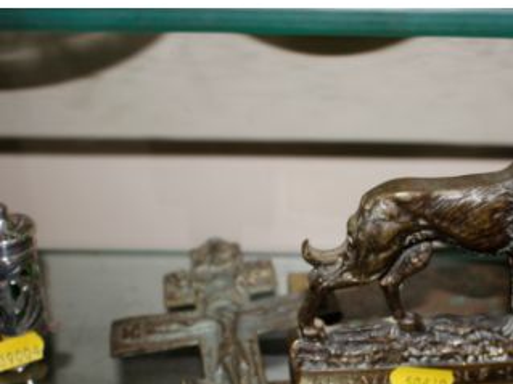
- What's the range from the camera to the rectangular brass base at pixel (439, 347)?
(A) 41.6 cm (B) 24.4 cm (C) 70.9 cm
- (C)
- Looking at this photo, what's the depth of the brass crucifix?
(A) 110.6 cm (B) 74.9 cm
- (B)
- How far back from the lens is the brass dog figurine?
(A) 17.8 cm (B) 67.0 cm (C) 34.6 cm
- (B)
